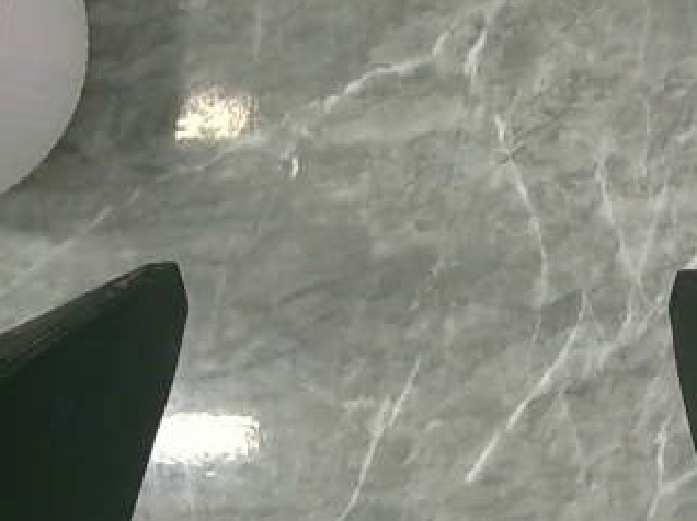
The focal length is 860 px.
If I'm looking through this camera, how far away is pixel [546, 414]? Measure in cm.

37.3 centimeters.

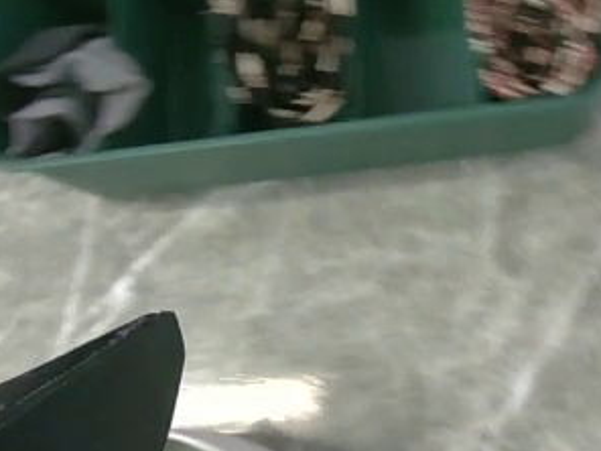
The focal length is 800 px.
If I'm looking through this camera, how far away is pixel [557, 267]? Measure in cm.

39.1 centimeters.

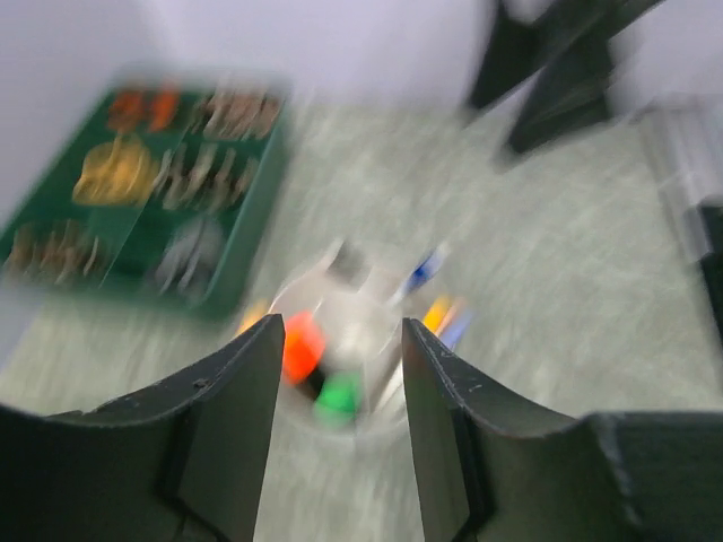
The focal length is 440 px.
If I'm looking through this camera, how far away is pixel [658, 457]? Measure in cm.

3.2 centimeters.

